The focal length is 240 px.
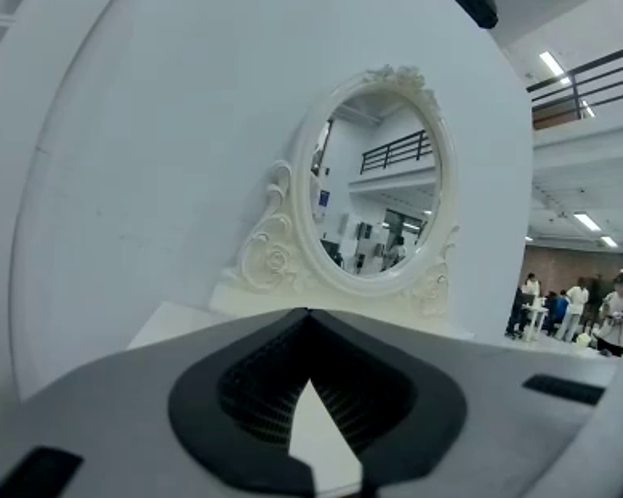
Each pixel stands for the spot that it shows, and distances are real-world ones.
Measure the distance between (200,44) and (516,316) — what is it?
5.519m

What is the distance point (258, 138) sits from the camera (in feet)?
1.870

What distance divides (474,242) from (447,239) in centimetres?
20.2

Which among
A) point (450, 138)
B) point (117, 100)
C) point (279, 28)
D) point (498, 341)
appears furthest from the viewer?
point (498, 341)

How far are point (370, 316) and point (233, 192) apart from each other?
1.661 ft

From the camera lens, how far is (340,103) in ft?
1.900

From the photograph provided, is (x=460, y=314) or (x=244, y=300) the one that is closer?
(x=244, y=300)

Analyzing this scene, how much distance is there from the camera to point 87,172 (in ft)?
1.543

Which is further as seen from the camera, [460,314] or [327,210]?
[460,314]

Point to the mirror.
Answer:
(383, 189)

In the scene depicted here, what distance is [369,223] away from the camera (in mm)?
695

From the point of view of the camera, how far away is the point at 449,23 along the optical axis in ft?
2.180

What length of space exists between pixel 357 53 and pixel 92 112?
31.66 inches

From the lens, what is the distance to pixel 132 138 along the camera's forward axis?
0.487 metres

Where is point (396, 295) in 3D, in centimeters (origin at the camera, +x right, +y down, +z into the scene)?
(24.9, 14.3, 71.0)

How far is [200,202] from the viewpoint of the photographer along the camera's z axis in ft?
1.856

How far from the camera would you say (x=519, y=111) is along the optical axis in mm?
863

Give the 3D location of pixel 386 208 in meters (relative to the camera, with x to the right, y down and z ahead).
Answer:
(0.229, -0.116, 0.708)
